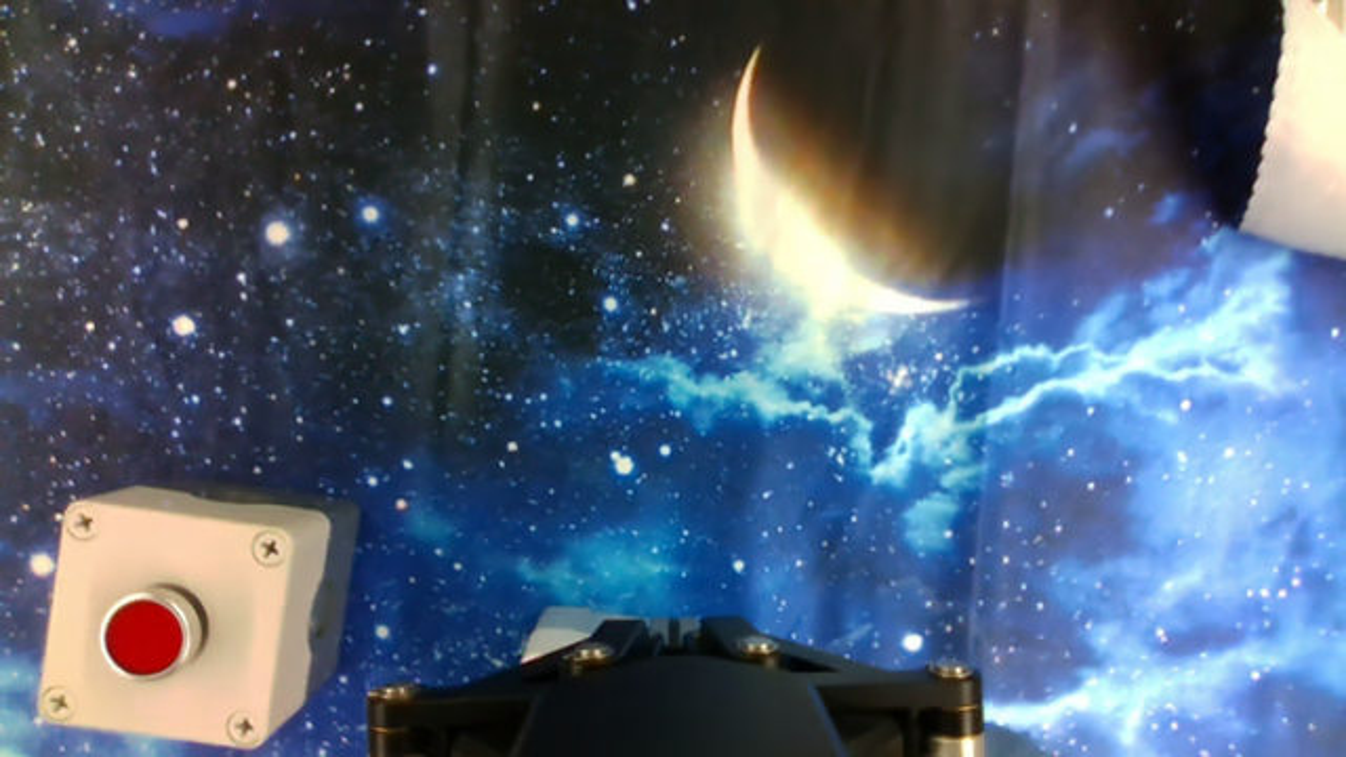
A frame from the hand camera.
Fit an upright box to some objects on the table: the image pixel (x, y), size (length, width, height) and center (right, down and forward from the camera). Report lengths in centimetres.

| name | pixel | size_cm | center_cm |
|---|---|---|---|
| white box with red button | [207, 615] | [7.9, 7.7, 9.4] | [-16.5, 7.9, 34.7] |

